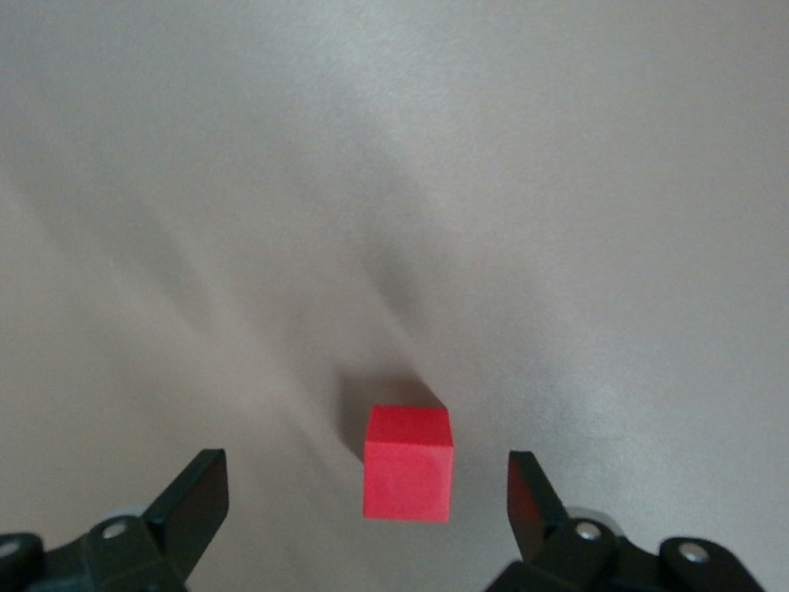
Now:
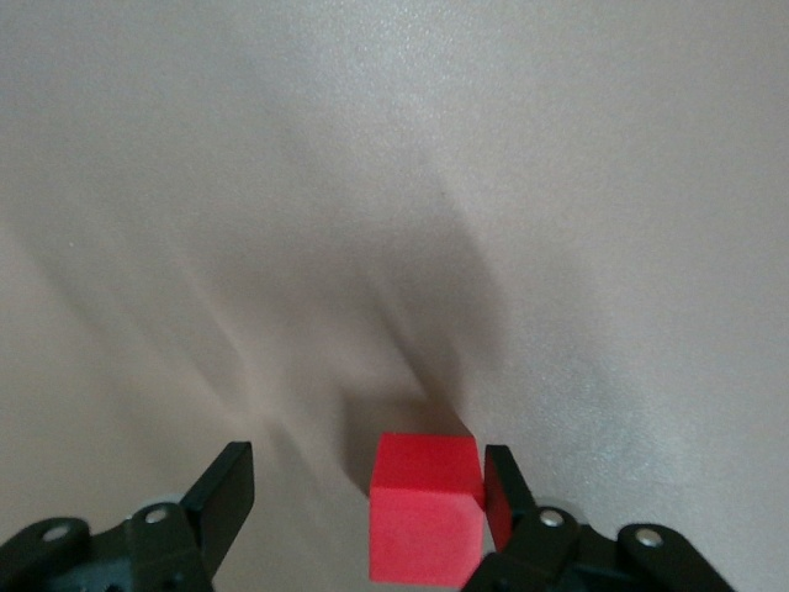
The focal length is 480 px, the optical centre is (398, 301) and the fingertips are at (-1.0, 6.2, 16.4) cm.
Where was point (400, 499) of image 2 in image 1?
[388, 451]
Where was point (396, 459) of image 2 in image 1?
[384, 423]
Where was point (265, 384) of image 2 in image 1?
[267, 364]
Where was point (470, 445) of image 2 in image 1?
[443, 413]
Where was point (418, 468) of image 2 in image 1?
[402, 429]
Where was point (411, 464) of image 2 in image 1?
[396, 426]
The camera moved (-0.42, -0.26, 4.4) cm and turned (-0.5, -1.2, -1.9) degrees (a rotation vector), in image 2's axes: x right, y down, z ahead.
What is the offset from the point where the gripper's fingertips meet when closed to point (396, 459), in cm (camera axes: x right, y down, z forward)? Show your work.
Same point in image 1: (384, 423)
Lens distortion: small
Without the rotation = (384, 423) rotated by (0.5, 1.2, 1.9) degrees = (390, 418)
Parallax in y = 418 - 459 = -41 px
Pixels from centre = 418 - 301 = 117 px
Depth = (focal length * move down - pixels from centre * move ahead) / parallax = (480 * (-0.26) - 117 * 4.4) / (-41) = (-124.8 - 514.8) / (-41) = -639.6 / (-41) = 15.6 cm
Right of the camera = (x - centre x) * depth / focal length = (396 - 398) * 15.6 / 480 = -0.1 cm
Down from the camera = (y - centre y) * depth / focal length = (459 - 301) * 15.6 / 480 = 5.1 cm
From the fingertips = (right, down, depth) - fingertips = (-0.1, 5.1, 15.6) - (-1.0, 6.2, 16.4) = (0.9, -1.1, -0.8) cm
Between the fingers? maybe
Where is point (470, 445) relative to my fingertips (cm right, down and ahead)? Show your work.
Same point in image 1: (443, 413)
Lens distortion: small
Without the rotation = (443, 413) rotated by (0.5, 1.2, 1.9) degrees = (449, 410)
Parallax in y = 410 - 445 = -35 px
Pixels from centre = 410 - 301 = 109 px
Depth = (focal length * move down - pixels from centre * move ahead) / parallax = (480 * (-0.26) - 109 * 4.4) / (-35) = (-124.8 - 479.6) / (-35) = -604.4 / (-35) = 17.3 cm
Right of the camera = (x - centre x) * depth / focal length = (470 - 398) * 17.3 / 480 = 2.6 cm
Down from the camera = (y - centre y) * depth / focal length = (445 - 301) * 17.3 / 480 = 5.2 cm
From the fingertips = (right, down, depth) - fingertips = (2.6, 5.2, 17.3) - (-1.0, 6.2, 16.4) = (3.6, -1.0, 0.9) cm
Between the fingers? maybe
